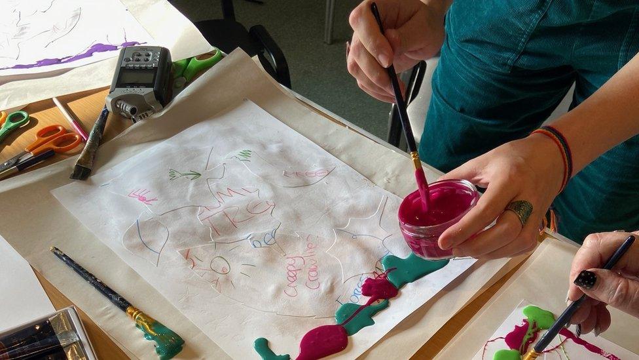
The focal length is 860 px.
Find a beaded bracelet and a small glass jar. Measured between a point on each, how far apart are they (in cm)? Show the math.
Beaded bracelet: pixel (562, 149), depth ≈ 85.1 cm
Small glass jar: pixel (432, 233), depth ≈ 81.5 cm
Offset across the image ≈ 15.5 cm
Depth offset = 85.1 - 81.5 = 3.6 cm
Straight-line distance = √(offset across the image² + depth offset²) = √(15.5² + 3.6²) = 15.9 cm
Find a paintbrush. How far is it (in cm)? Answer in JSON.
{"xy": [573, 305], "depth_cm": 76.5}
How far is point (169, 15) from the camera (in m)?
1.224
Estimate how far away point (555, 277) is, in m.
0.864
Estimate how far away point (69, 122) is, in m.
1.049
